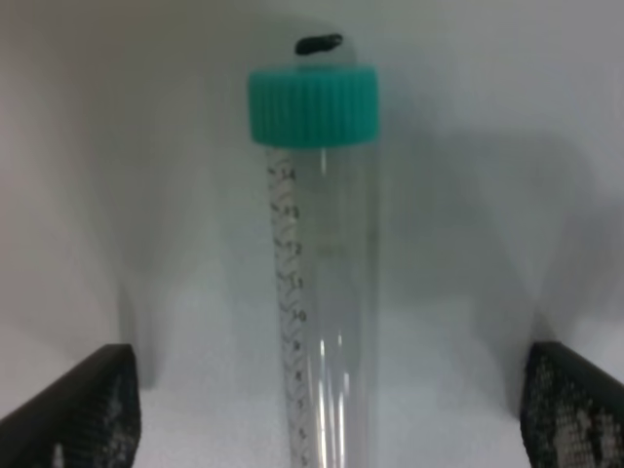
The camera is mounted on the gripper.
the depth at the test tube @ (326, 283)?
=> 12.6 centimeters
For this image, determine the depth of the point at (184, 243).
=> 12.5 centimeters
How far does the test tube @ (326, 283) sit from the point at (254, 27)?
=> 5.3 centimeters
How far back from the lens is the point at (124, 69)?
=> 11.4 centimeters
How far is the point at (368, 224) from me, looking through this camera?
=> 12.2 centimeters
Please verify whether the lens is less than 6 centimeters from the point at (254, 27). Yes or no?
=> no
